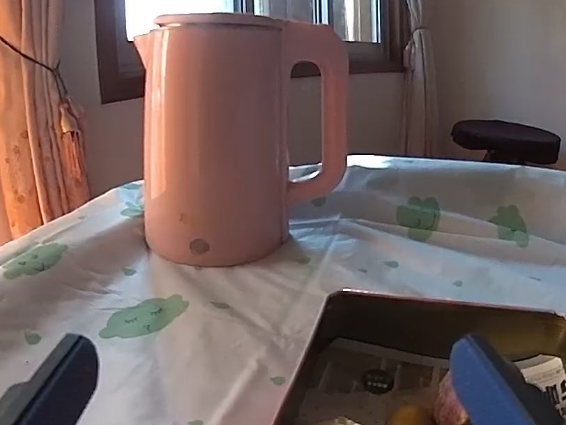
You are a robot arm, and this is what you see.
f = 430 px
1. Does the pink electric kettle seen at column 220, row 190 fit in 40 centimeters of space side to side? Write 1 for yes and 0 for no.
1
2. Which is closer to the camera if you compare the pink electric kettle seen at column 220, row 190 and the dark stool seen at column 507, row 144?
pink electric kettle
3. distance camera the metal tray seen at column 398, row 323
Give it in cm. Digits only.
23.9
